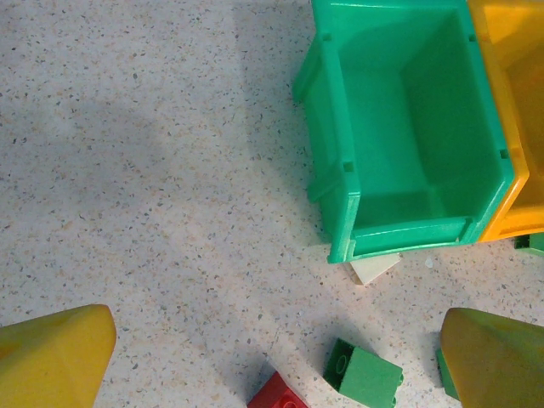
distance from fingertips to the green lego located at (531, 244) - 29.5 cm.
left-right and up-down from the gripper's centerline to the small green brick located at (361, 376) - 5.7 cm to the right, then 13.0 cm down.
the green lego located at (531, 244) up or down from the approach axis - Down.
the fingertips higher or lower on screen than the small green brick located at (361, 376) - Higher.
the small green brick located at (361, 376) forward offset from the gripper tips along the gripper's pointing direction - 7.7 cm.
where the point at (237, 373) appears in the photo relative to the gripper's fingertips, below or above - Below.
